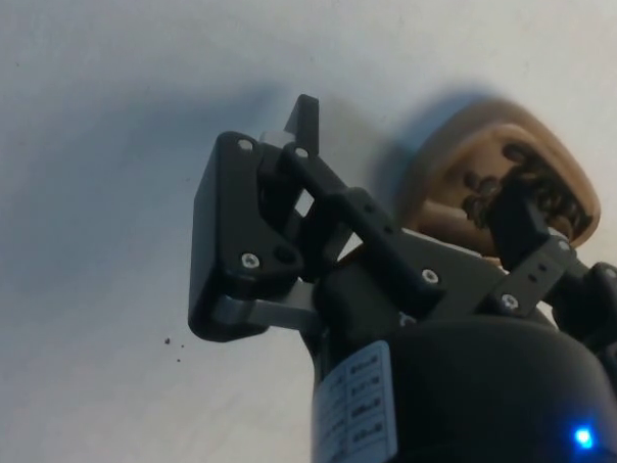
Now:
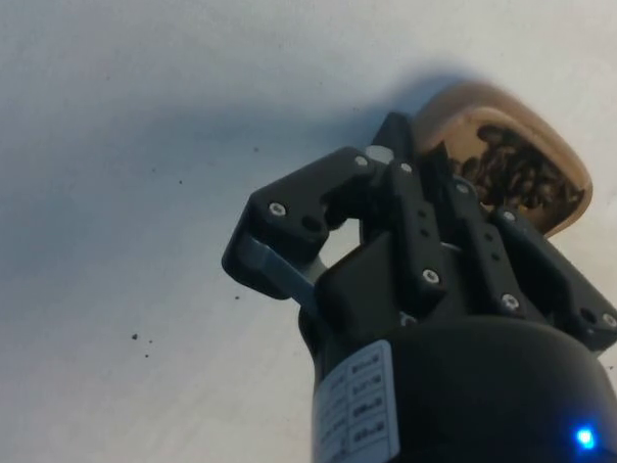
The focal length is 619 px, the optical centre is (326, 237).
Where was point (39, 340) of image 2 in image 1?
[76, 346]
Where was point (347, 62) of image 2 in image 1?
[374, 77]
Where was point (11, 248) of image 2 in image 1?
[51, 258]
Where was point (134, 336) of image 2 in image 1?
[166, 341]
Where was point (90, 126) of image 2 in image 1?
[127, 140]
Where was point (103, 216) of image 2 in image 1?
[139, 226]
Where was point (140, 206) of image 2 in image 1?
[174, 217]
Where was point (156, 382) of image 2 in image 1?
[188, 387]
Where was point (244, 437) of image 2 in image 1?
[273, 442]
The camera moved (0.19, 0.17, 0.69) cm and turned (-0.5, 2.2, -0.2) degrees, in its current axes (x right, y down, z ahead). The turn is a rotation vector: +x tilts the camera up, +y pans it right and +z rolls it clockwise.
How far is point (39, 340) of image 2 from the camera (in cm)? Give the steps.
Same point in image 1: (76, 346)
Lens distortion: small
Without the rotation = (76, 346) rotated by (0.5, -2.2, 0.2) degrees = (48, 341)
Disparity in x = 48 - 39 = 9 px, too small to triangulate
Estimated depth ≈ 33.3 cm
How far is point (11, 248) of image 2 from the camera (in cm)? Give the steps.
Same point in image 1: (51, 258)
Lens distortion: small
Without the rotation = (51, 258) rotated by (0.5, -2.2, 0.2) degrees = (22, 252)
Disparity in x = 22 - 11 = 11 px
Pixels from centre = 22 - 326 = -304 px
Depth = (focal length × move right - pixels from centre × move ahead) / disparity = (619 × 0.19 - (-304) × 0.69) / 11 = (117.61 - (-209.76)) / 11 = 327.37 / 11 = 29.8 cm
